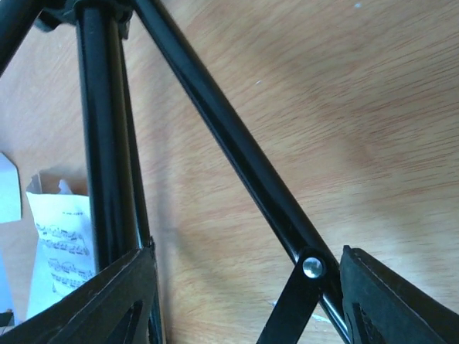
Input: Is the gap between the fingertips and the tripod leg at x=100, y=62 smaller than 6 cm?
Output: No.
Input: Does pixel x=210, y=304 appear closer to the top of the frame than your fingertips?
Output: No.
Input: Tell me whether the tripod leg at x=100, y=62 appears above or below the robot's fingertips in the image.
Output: Above.
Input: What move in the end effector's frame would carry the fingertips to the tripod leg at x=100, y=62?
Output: 5.8 cm left, 5.3 cm up, 5.3 cm forward.
